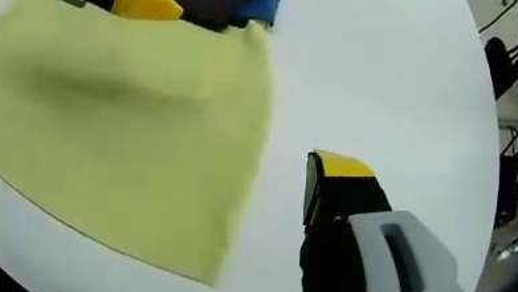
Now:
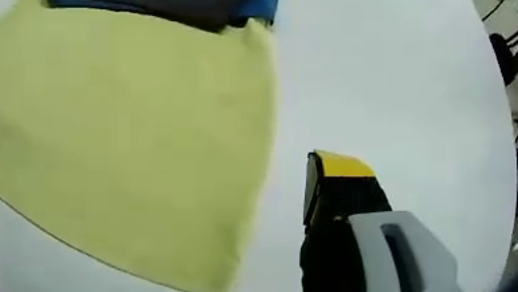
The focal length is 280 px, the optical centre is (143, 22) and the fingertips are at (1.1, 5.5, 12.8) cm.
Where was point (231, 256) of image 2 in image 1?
[222, 242]
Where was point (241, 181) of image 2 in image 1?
[233, 175]
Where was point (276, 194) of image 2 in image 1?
[270, 189]
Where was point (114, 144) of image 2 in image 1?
[116, 136]
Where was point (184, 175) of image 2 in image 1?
[181, 168]
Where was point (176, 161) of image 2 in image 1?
[174, 154]
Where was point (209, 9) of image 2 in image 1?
[212, 8]
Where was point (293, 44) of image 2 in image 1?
[292, 44]
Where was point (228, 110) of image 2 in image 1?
[225, 109]
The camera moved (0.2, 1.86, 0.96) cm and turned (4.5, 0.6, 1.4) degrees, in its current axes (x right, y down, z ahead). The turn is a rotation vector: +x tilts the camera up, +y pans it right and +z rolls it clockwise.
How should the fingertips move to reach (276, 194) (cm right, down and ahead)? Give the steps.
Same point in image 1: (270, 189)
Lens distortion: large, but it has little effect on this depth
Corrected for the turn = (270, 189) rotated by (-4.5, -0.6, -1.4) degrees = (277, 216)
Parallax in y = 216 - 194 = 22 px
Pixels from centre = 216 - 22 = 194 px
Depth = (focal length * move down - pixels from centre * move ahead) / parallax = (280 * 1.86 - 194 * 0.96) / 22 = (520.8 - 186.24) / 22 = 334.56 / 22 = 15.2 cm
Right of the camera: about 9.3 cm
Down from the camera: about 12.0 cm
Offset = (right, down, depth) - fingertips = (9.3, 12.0, 15.2) - (1.1, 5.5, 12.8) = (8.2, 6.5, 2.4) cm
If I closed now, would that point be between the fingertips? no
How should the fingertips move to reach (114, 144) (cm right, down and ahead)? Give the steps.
Same point in image 1: (116, 136)
Lens distortion: small
Corrected for the turn = (116, 136) rotated by (-4.5, -0.6, -1.4) degrees = (115, 163)
Parallax in y = 163 - 144 = 19 px
Pixels from centre = 163 - 22 = 141 px
Depth = (focal length * move down - pixels from centre * move ahead) / parallax = (280 * 1.86 - 141 * 0.96) / 19 = (520.8 - 135.36) / 19 = 385.44 / 19 = 20.3 cm
Right of the camera: about -2.2 cm
Down from the camera: about 9.5 cm
Offset = (right, down, depth) - fingertips = (-2.2, 9.5, 20.3) - (1.1, 5.5, 12.8) = (-3.3, 4.0, 7.5) cm
If I closed now, would that point be between the fingertips? no
